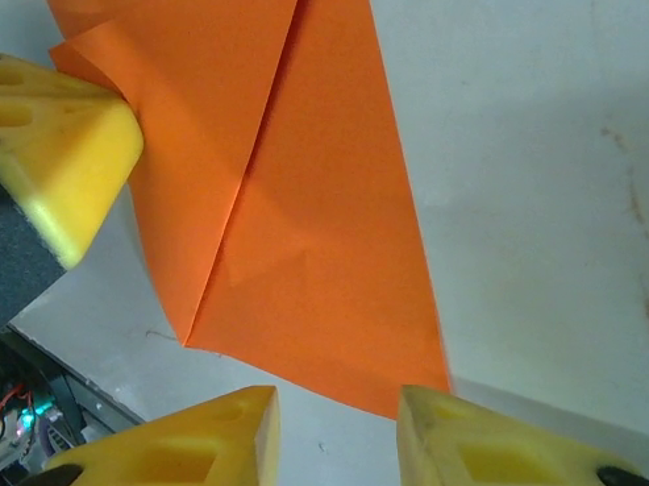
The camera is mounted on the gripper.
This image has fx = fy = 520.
Getting the TCP in line with the layered orange paper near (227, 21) takes 2.2 centimetres to the left and 6.3 centimetres up.
Moving straight along its axis, the tool tip reaches the level of the layered orange paper after 3.6 centimetres.
